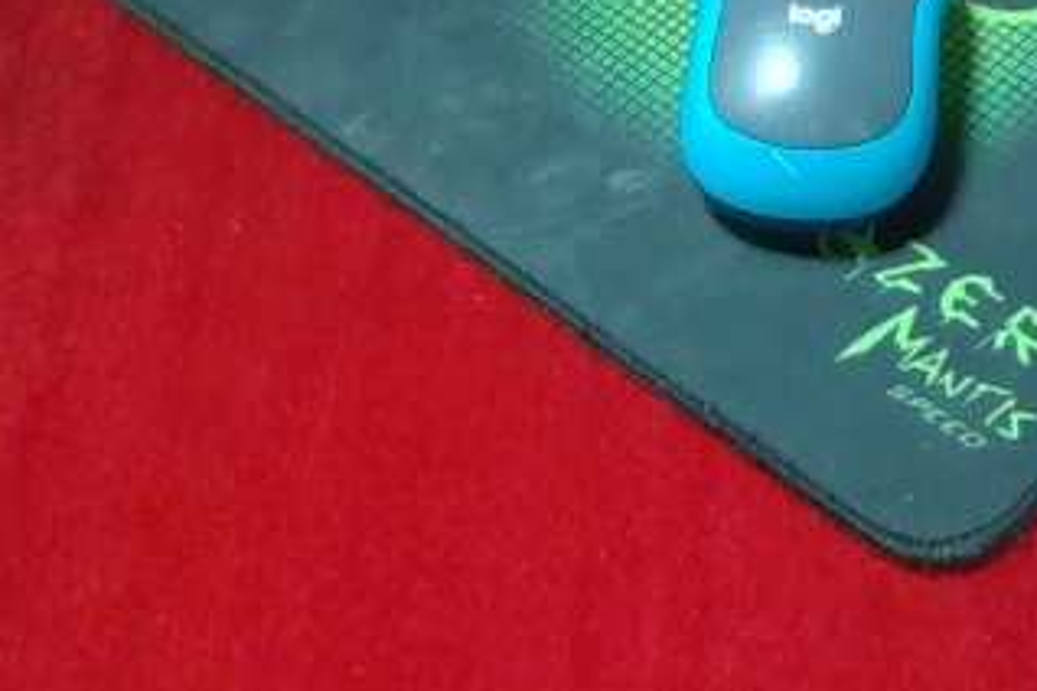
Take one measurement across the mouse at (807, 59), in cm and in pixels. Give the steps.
Actual span ≈ 5.3 cm
Edge pixels: (691, 46), (937, 74)
Span in pixels = √((937 − 691)² + (74 − 46)²) = 248 px
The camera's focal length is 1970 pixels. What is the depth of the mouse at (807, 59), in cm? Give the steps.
Distance from the camera = focal length × actual span ÷ span in pixels = 1970 × 5.3 ÷ 248 = 42.1 cm
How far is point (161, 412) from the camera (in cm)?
42.3
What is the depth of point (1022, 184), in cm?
44.3
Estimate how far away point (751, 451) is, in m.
0.412
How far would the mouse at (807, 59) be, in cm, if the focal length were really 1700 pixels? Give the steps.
Distance from the camera = focal length × actual span ÷ span in pixels = 1700 × 5.3 ÷ 248 = 36.3 cm
